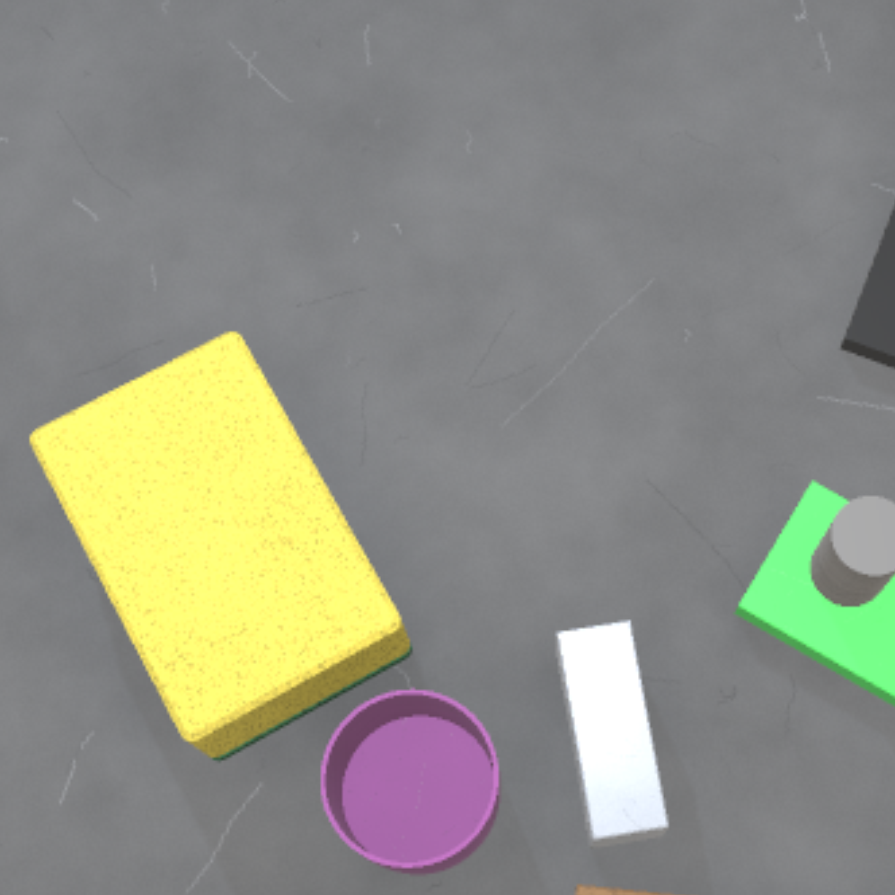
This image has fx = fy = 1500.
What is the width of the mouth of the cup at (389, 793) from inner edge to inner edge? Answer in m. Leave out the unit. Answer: 0.05
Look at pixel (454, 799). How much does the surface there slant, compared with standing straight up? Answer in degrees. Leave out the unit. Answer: 90
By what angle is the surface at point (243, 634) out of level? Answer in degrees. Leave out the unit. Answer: 0
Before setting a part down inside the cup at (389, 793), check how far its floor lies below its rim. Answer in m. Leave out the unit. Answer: 0.03
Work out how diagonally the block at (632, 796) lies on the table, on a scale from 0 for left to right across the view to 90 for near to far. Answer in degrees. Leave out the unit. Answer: 82
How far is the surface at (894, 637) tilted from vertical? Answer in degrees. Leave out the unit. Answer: 90
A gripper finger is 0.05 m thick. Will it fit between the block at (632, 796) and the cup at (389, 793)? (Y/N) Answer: N
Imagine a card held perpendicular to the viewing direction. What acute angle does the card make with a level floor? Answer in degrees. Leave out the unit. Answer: 21
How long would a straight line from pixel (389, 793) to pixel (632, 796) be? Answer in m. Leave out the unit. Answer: 0.08
